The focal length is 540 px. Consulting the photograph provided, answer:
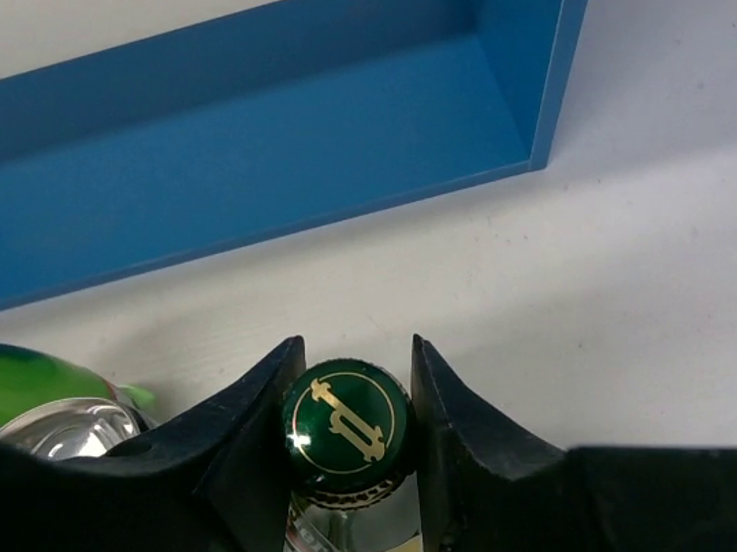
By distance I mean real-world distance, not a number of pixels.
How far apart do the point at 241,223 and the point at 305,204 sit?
0.137 feet

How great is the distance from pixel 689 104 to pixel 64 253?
1.341 ft

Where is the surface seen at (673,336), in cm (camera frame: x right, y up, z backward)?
(16.0, -3.2, -27.7)

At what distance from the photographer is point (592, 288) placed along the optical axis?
294 millimetres

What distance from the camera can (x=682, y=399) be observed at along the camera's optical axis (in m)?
0.264

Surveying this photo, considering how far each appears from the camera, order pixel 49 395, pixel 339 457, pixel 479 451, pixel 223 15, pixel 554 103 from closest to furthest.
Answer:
pixel 479 451 → pixel 339 457 → pixel 49 395 → pixel 554 103 → pixel 223 15

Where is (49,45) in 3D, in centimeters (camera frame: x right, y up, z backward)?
(-25.8, 18.7, -43.9)

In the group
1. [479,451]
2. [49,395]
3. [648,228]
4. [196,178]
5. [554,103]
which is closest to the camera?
[479,451]

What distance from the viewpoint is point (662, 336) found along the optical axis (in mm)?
278

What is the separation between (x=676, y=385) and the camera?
26.7cm

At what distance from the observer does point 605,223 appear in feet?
1.017

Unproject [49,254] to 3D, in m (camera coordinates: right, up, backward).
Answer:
(-0.205, 0.014, -0.346)

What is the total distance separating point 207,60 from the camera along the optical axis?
399mm

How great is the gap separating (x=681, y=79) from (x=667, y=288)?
15.1cm

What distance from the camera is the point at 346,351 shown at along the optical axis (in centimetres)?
29.9

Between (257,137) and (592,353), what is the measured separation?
24.8 centimetres

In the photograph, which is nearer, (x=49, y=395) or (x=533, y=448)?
(x=533, y=448)

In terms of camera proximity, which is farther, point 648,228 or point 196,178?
point 196,178

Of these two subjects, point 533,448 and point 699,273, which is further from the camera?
point 699,273

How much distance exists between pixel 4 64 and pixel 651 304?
0.506 metres

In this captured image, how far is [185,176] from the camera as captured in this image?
35.7cm

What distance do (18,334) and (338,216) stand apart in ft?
0.699

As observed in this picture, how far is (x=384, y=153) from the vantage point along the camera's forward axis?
342 mm
